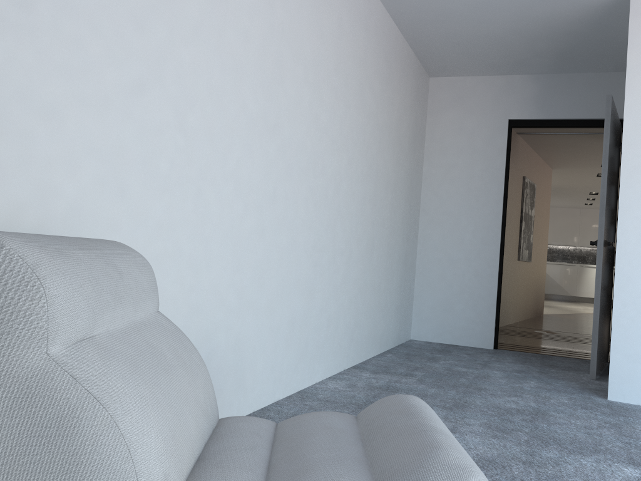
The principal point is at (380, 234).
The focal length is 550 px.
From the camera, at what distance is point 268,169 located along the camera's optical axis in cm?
248

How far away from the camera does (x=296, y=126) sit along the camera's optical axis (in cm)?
271

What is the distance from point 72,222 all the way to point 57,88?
0.35 m

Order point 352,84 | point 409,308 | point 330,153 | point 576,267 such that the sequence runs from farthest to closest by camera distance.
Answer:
point 576,267
point 409,308
point 352,84
point 330,153

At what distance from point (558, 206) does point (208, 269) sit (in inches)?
548

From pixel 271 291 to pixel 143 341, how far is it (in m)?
1.53

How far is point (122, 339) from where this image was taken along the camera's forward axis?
3.19 feet

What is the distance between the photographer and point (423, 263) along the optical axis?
518 cm

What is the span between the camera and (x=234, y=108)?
7.20ft

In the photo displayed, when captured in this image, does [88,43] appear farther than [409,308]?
No

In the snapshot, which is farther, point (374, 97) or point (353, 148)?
point (374, 97)

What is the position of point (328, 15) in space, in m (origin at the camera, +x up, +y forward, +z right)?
(1.19, 2.99, -0.29)

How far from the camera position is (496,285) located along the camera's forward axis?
4.97 meters

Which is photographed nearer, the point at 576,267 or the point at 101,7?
the point at 101,7

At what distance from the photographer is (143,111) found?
1721 millimetres

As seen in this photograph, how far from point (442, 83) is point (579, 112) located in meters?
1.28

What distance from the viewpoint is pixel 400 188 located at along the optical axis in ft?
14.9

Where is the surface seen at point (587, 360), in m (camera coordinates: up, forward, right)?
(-1.07, 4.72, 1.77)

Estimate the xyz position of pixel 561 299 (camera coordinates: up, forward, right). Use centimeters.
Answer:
(-171, 1456, 476)

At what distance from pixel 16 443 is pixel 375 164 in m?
3.25

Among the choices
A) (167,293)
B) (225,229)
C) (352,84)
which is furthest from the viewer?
(352,84)

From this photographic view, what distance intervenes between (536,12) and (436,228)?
6.86 ft

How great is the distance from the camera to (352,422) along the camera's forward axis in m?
1.27
